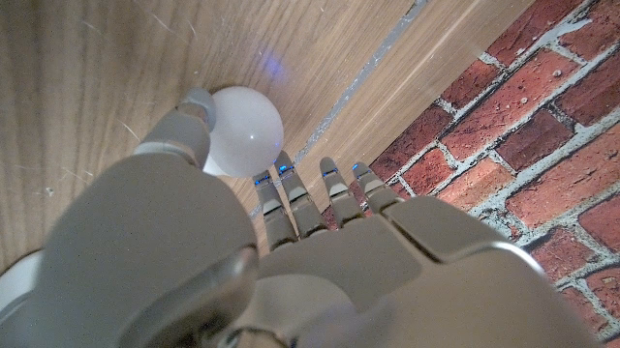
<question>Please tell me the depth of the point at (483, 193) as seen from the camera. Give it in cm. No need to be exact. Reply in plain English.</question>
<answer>The z-distance from the camera to the point at (483, 193) is 38 centimeters.</answer>
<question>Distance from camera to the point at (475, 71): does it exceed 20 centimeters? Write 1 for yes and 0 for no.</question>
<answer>1</answer>
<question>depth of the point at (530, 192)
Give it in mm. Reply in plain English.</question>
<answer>The point at (530, 192) sits 346 millimeters from the camera.</answer>
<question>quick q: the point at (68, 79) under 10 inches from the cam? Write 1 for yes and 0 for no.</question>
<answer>1</answer>
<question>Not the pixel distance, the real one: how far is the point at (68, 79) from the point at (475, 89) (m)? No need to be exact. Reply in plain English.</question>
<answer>Taking depth into account, the point at (68, 79) and the point at (475, 89) are 0.51 meters apart.</answer>
